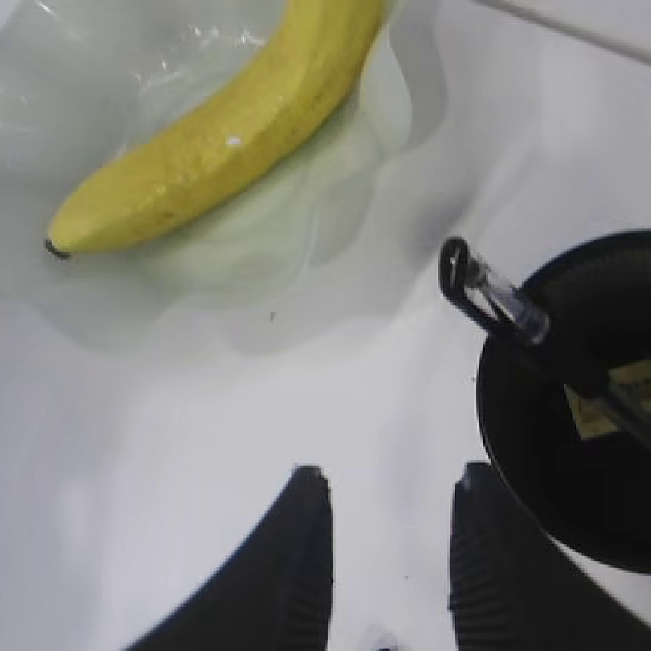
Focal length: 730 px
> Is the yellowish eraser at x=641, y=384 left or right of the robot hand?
right
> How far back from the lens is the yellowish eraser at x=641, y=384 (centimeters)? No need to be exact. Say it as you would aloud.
twenty-five centimetres
